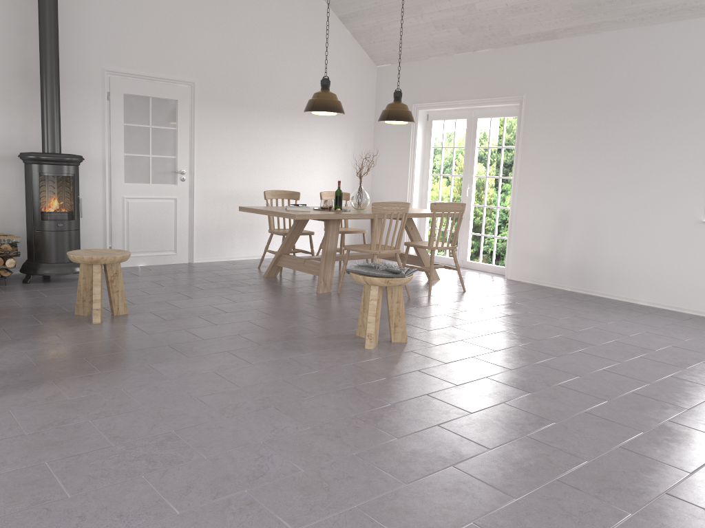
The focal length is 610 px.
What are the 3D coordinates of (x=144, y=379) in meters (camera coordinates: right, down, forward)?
(-1.10, 0.61, 3.24)

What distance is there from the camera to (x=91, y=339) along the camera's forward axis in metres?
3.92

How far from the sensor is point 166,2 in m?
6.57

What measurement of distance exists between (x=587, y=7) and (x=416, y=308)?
339 cm

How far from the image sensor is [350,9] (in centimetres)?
775

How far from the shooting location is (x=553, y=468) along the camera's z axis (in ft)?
8.01

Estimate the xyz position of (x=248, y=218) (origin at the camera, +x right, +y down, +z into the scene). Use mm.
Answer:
(-1298, -570, 7596)

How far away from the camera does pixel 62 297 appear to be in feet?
16.6

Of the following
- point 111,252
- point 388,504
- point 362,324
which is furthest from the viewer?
point 111,252

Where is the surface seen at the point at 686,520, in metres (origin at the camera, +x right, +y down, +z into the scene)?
(1.15, 0.89, 2.11)

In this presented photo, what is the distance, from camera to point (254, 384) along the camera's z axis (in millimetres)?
3233

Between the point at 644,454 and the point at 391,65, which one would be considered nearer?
the point at 644,454

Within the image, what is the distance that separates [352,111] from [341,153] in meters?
0.60

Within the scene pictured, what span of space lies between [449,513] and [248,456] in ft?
2.69

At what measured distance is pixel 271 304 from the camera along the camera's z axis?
5.16 metres

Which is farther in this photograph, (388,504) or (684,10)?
(684,10)

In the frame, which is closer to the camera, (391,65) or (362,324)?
(362,324)

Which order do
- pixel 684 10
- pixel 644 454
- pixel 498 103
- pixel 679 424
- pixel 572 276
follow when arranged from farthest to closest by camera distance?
1. pixel 498 103
2. pixel 572 276
3. pixel 684 10
4. pixel 679 424
5. pixel 644 454

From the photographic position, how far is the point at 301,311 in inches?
195

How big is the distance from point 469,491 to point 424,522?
0.29m

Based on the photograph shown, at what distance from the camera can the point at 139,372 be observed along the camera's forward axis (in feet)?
11.0

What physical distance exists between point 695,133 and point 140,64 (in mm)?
5501

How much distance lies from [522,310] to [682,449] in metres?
2.76
